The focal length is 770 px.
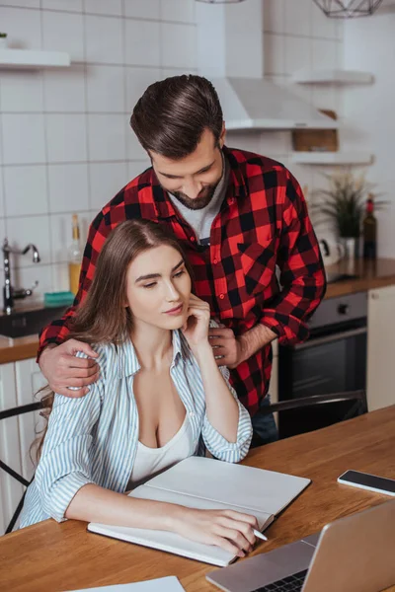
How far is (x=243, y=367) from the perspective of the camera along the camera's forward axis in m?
2.01

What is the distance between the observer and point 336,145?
13.6 ft

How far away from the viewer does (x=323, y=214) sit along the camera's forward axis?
163 inches

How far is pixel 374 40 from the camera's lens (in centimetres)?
402

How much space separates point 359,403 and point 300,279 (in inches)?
14.1

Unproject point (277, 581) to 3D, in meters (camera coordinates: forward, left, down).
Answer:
(1.17, -0.12, 0.43)

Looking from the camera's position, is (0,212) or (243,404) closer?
(243,404)

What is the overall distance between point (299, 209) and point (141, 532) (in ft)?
3.27

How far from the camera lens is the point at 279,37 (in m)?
3.85

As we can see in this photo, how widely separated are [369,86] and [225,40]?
1.04 m

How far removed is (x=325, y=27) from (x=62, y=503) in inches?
132

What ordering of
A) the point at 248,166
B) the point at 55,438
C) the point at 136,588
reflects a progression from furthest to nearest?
the point at 248,166
the point at 55,438
the point at 136,588

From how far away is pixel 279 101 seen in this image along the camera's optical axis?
139 inches

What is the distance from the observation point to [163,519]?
4.30ft

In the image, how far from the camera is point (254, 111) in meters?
3.35

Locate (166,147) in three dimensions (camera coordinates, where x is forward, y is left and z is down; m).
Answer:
(1.58, 0.06, -0.30)

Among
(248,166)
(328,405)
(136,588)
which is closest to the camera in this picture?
(136,588)

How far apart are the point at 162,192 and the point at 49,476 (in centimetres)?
77

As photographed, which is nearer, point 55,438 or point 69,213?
point 55,438

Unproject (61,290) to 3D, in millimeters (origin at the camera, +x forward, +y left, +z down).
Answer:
(3225, 565, -23)

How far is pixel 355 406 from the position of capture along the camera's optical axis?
2.04m

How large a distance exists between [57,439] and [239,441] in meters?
0.41

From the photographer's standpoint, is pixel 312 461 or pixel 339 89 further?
pixel 339 89
